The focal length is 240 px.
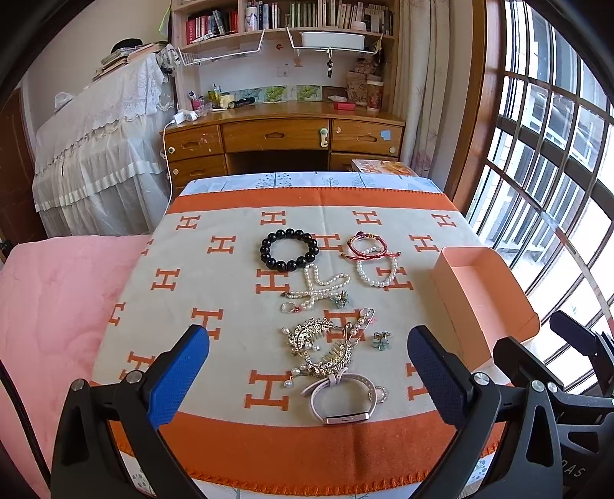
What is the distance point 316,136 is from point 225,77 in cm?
84.1

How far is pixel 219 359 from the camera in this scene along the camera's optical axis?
24.2 centimetres

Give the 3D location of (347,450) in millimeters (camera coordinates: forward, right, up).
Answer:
(171, 41, -184)

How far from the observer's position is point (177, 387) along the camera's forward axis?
0.073 m

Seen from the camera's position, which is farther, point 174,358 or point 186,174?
point 186,174

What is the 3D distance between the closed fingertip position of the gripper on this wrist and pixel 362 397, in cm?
14.8

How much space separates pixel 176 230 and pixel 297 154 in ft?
2.637

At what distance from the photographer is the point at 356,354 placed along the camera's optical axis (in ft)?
0.813

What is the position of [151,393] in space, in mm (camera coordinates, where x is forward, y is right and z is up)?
(57, -51, -44)

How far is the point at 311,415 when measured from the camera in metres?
0.200

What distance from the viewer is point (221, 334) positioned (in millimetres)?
265

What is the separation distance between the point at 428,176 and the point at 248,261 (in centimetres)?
103.3

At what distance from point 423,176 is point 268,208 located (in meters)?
0.917

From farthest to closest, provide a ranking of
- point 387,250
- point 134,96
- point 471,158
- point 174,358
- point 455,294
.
point 134,96, point 471,158, point 387,250, point 455,294, point 174,358

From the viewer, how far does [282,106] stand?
1062mm

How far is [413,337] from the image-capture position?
0.340ft

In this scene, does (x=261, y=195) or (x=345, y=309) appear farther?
(x=261, y=195)

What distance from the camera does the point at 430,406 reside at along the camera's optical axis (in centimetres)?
19.5

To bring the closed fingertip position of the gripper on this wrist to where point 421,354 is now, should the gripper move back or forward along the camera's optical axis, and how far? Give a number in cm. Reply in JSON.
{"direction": "back", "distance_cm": 3.9}

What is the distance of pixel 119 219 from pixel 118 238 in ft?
2.450

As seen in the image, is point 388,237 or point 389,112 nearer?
point 388,237

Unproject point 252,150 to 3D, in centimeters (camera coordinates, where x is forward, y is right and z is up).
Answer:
(100.5, -24.8, 51.6)

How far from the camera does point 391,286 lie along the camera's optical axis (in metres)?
0.316

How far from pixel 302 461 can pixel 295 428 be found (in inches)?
1.48

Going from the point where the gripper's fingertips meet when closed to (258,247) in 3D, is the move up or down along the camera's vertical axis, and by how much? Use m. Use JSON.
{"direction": "up", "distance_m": 0.056}

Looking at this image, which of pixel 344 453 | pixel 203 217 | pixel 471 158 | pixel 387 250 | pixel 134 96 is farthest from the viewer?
pixel 134 96

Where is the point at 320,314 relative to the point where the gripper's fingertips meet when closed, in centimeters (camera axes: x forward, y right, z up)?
(15.6, 1.9, -3.2)
